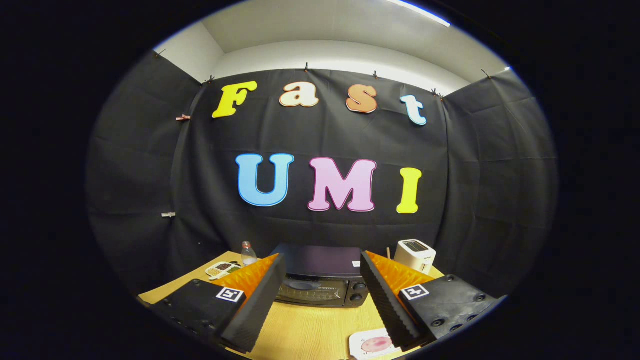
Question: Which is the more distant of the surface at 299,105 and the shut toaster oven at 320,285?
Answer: The surface at 299,105.

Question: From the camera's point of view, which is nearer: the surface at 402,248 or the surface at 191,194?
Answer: The surface at 402,248.

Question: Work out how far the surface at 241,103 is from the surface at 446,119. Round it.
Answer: 1.53 m.

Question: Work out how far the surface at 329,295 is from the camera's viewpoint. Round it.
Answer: 0.38 m.

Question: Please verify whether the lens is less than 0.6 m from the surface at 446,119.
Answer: No.

